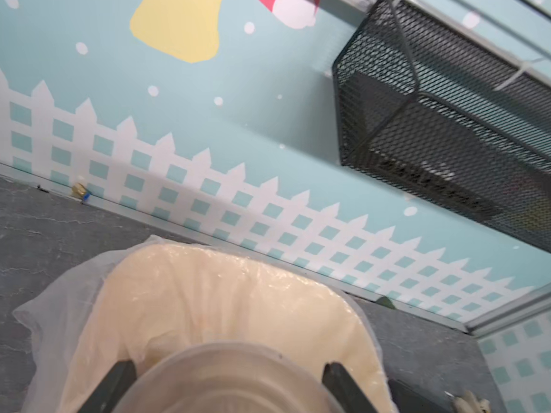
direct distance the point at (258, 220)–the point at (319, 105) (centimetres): 22.8
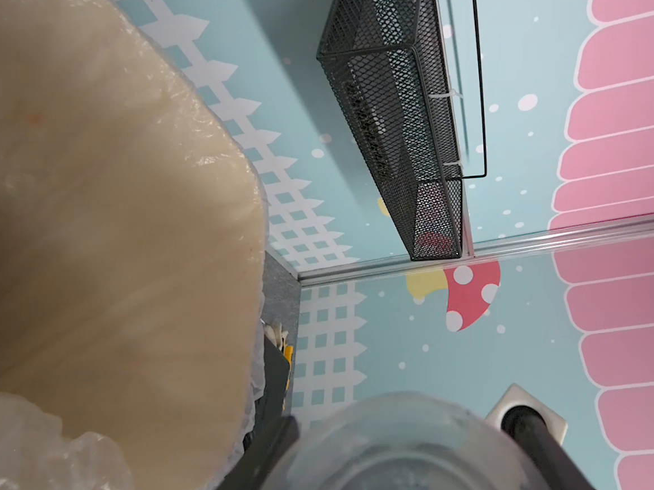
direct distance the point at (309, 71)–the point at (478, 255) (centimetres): 59.2
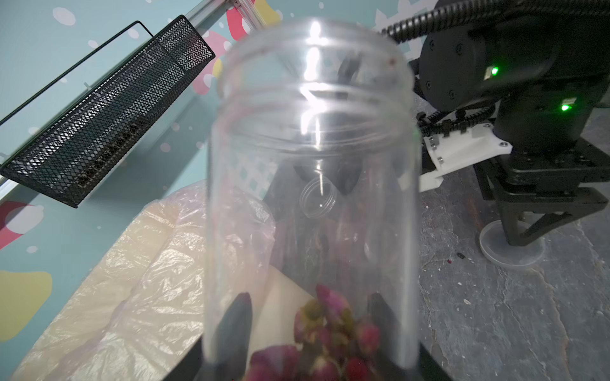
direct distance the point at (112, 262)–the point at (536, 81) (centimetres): 46.4
